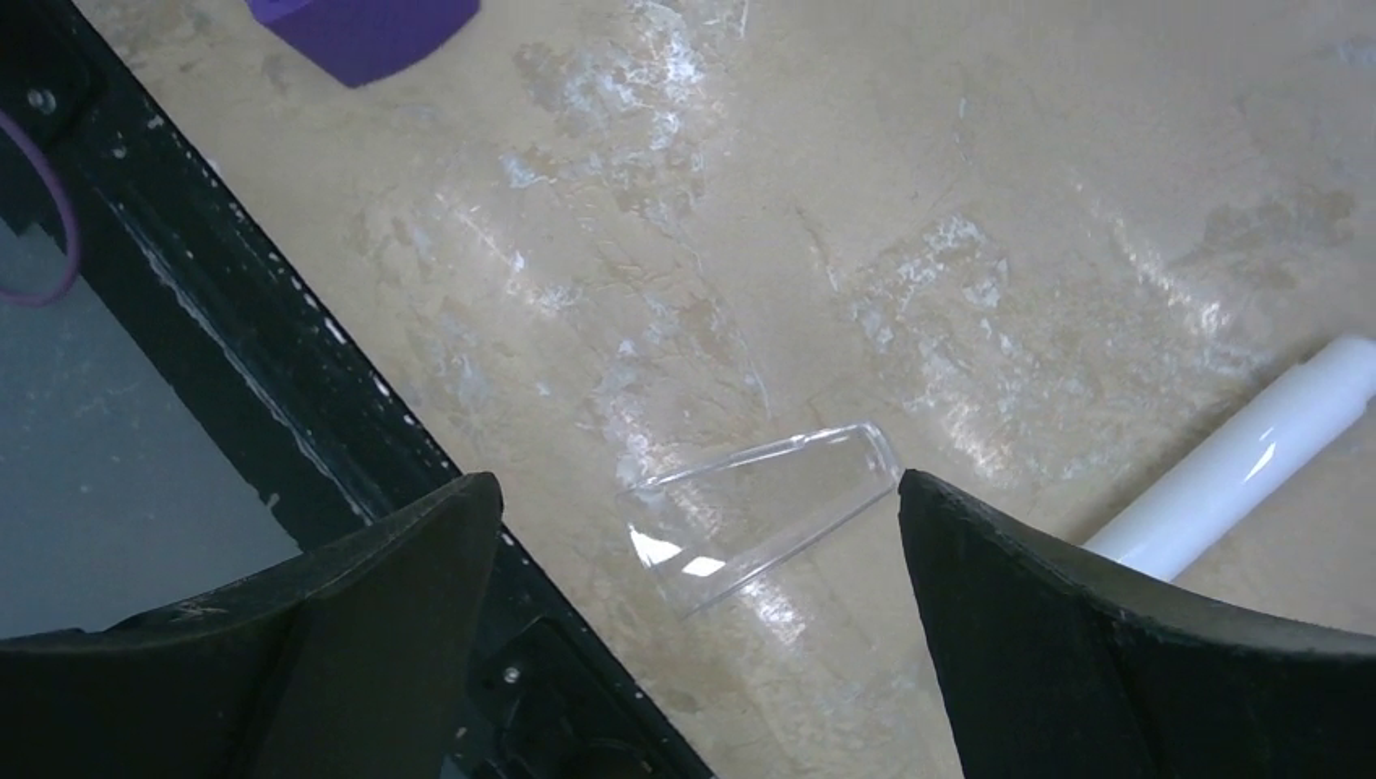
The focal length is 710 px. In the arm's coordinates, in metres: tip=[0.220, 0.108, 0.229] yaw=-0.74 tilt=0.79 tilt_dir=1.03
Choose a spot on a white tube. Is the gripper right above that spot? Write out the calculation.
White tube: at (1302, 413)
Going straight down, the gripper lands at: (779, 434)
Gap right in the picture ≈ 0.225 m
Gap up in the picture ≈ 0.016 m
Picture right, in the arm's axes = (cos(yaw), sin(yaw)) = (cos(-0.74), sin(-0.74)) = (0.738, -0.674)
Picture up, in the arm's axes = (-sin(yaw), cos(yaw)) = (0.674, 0.738)
Move = gap right × picture right + gap up × picture up = 0.225 × (0.738, -0.674) + 0.016 × (0.674, 0.738) = (0.177, -0.140) m
Goal = tip + move = (0.220, 0.108) + (0.177, -0.140) = (0.397, -0.032) m
Length of the move = √(0.177² + (-0.140)²) = 0.226 m
Lined up (within 0.02 m)? 0.226 ≥ 0.02, so no
